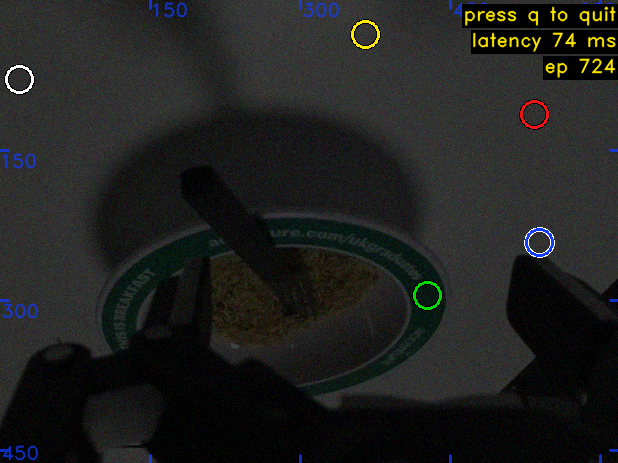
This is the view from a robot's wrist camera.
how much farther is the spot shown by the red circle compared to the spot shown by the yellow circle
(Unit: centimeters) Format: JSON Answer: {"estimate_cm": 4.0}
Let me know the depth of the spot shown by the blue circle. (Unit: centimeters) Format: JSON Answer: {"estimate_cm": 31.5}
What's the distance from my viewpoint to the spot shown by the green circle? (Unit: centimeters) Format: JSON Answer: {"estimate_cm": 25.6}
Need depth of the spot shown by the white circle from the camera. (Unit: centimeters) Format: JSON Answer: {"estimate_cm": 19.7}
